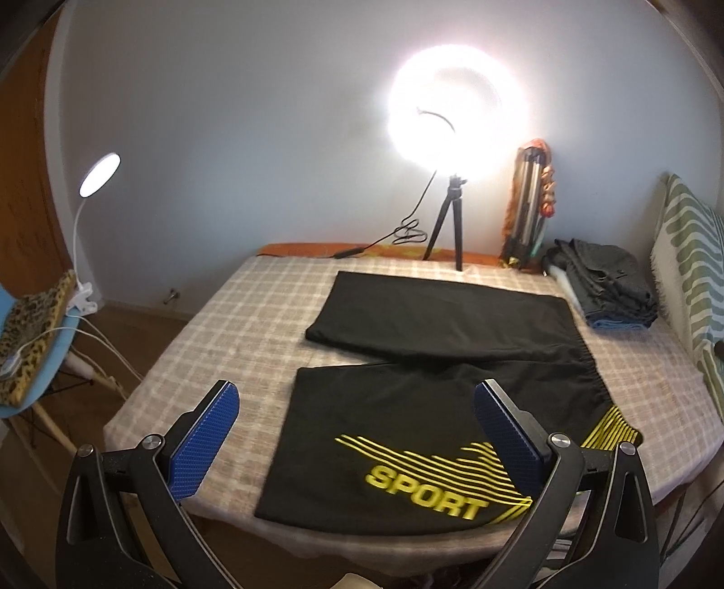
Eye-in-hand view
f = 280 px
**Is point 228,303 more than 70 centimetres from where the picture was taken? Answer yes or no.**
No

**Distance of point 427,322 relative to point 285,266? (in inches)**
12.9 inches

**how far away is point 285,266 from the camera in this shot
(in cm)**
57.6 centimetres

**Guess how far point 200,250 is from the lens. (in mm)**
746 millimetres

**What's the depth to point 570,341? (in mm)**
348 millimetres

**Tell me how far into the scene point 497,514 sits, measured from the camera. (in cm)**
17.2 centimetres

